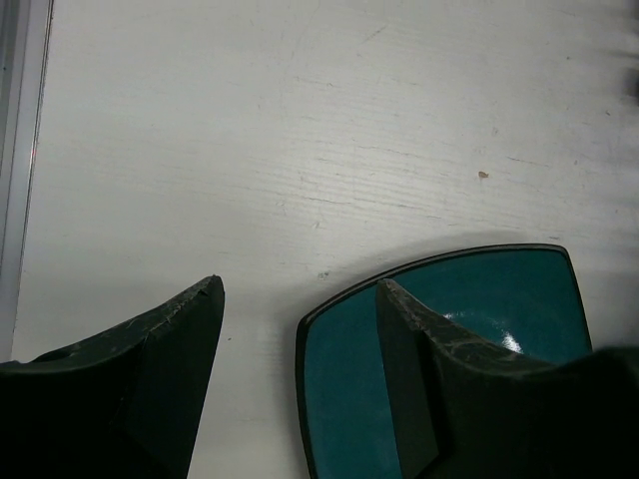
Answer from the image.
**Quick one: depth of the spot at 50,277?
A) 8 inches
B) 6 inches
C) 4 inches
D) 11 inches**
A

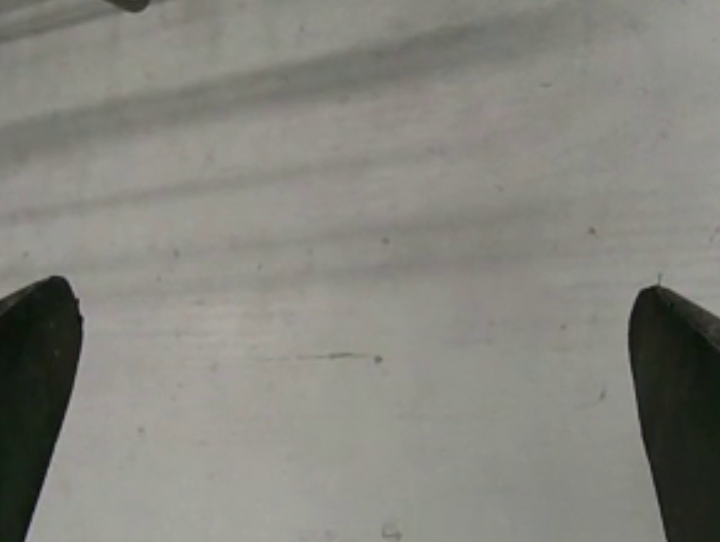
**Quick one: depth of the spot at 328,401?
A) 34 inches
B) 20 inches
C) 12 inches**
C

